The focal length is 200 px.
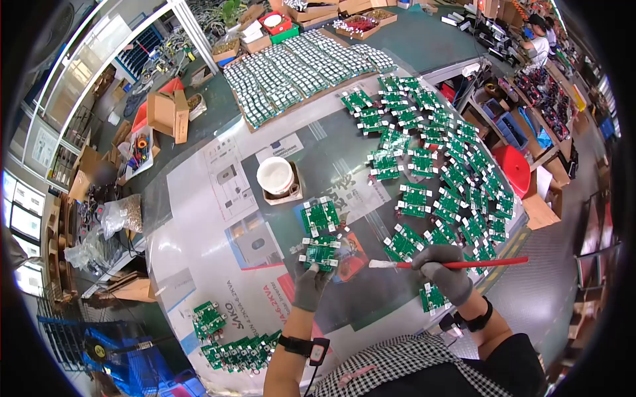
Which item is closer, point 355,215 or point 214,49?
point 355,215

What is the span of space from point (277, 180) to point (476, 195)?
2.047 feet

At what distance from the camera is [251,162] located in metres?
0.666

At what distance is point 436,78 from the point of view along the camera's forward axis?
73.4cm

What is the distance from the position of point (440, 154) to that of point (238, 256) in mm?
741

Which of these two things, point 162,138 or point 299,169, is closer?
point 299,169

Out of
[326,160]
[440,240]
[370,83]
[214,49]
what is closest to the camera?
[440,240]

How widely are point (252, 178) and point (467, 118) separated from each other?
1.637 meters

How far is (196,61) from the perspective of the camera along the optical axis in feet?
3.580

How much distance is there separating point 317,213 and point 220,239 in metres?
0.335

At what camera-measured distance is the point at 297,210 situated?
601 mm

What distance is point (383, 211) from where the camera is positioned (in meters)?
0.563

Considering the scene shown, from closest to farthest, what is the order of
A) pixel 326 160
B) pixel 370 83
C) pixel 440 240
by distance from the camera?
pixel 440 240 → pixel 326 160 → pixel 370 83

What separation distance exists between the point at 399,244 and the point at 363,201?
6.38 inches

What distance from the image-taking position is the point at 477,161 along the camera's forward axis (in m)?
0.527

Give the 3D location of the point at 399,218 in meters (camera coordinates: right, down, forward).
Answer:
(0.243, 0.082, 0.546)

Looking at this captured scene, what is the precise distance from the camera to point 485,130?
1132 millimetres

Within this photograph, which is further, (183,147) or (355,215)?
(183,147)

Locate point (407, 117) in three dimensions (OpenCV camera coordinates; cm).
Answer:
(31.3, -24.7, 60.7)

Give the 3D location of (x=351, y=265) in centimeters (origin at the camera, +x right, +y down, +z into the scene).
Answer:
(10.1, 20.7, 52.7)

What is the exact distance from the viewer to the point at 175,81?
0.813m

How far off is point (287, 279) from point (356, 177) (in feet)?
1.186

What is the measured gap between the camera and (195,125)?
31.50 inches
